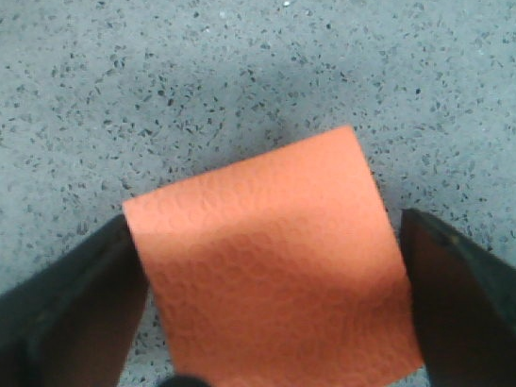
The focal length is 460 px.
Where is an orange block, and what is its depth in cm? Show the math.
Pixel: (269, 252)
Edges: (162, 321), (396, 245)
Apparent size = sqrt((396 - 162)**2 + (321 - 245)**2) = 246 px
Actual size ~ 5.6 cm
Depth = focal length * actual size / apparent size = 460 * 5.6 / 246 = 10.5 cm
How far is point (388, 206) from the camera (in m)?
0.18
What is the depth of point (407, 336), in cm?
10.6
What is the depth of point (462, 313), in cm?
8.7
